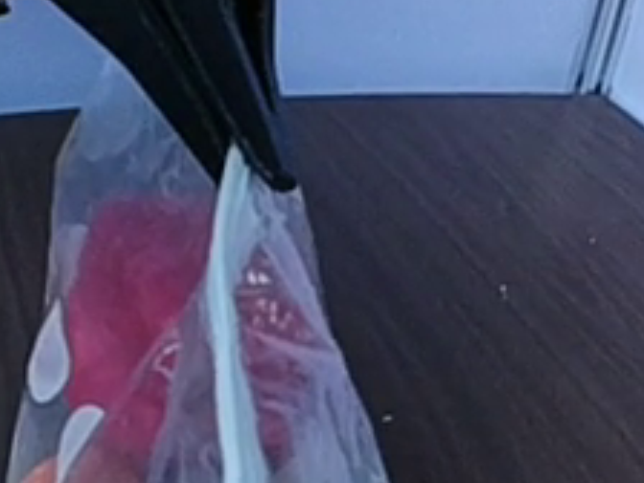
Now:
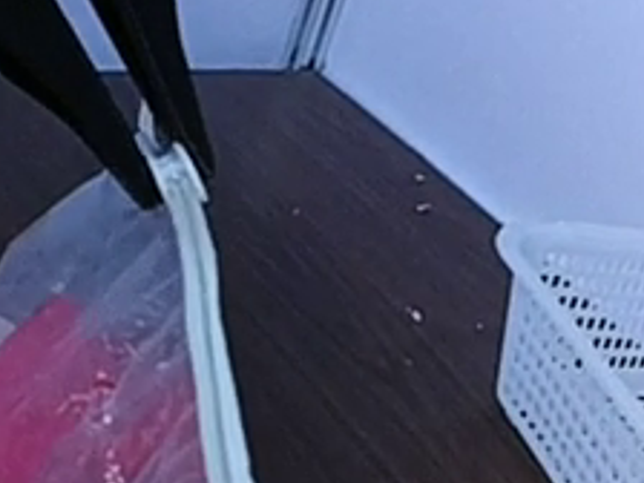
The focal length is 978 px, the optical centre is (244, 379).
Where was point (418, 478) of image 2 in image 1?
out of view
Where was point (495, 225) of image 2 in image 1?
out of view
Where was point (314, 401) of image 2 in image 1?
[614, 440]
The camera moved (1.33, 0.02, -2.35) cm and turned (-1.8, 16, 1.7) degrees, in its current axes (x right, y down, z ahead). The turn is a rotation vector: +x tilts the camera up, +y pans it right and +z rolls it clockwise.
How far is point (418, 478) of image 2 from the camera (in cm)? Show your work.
Match in image 1: out of view, so can't triangulate
Depth ≈ 51.5 cm
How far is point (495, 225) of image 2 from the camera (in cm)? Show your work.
Match in image 1: out of view, so can't triangulate
Depth ≈ 78.1 cm
